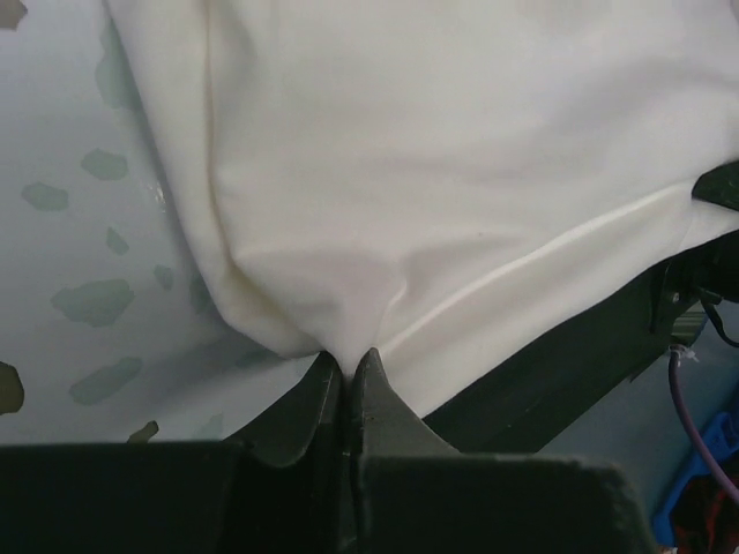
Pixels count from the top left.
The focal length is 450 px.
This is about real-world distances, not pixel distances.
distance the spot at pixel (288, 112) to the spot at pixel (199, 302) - 0.067 metres
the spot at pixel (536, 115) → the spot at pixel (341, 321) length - 0.125 metres
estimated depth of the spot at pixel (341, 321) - 0.142 metres
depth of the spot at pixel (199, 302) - 0.147 metres
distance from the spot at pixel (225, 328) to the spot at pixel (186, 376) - 0.021 metres
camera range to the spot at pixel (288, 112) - 0.137 metres
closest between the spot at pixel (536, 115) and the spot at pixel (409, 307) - the spot at pixel (409, 307)
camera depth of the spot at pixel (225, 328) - 0.156 metres
